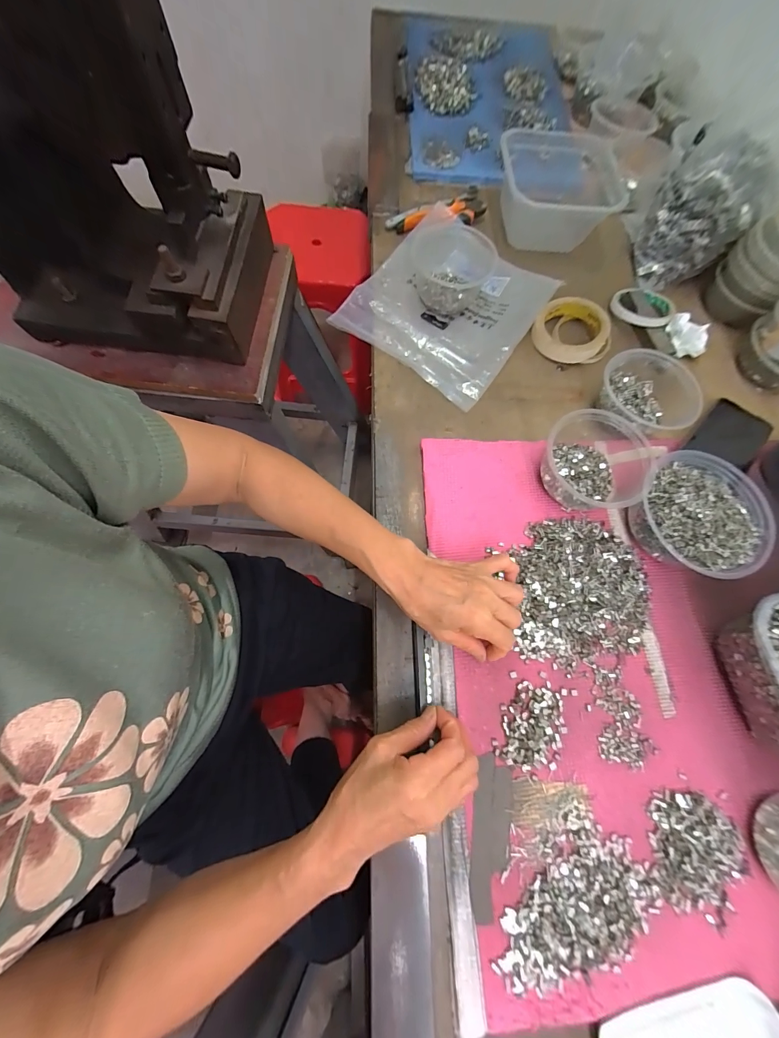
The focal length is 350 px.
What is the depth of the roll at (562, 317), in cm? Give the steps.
Edge pixels: (531, 330), (611, 330)
Real size ≈ 11.4 cm
Size in pixels = 611 - 531 = 80 px
Depth = focal length × real size / size in pixels = 350 × 11.4 / 80 = 49.9 cm
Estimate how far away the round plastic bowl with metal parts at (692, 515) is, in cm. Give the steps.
Edge pixels: (646, 481), (772, 552)
Real size ≈ 16.0 cm
Size in pixels = √((772 - 646)² + (552 - 481)²) = 145 px
Depth = focal length × real size / size in pixels = 350 × 16.0 / 145 = 38.6 cm
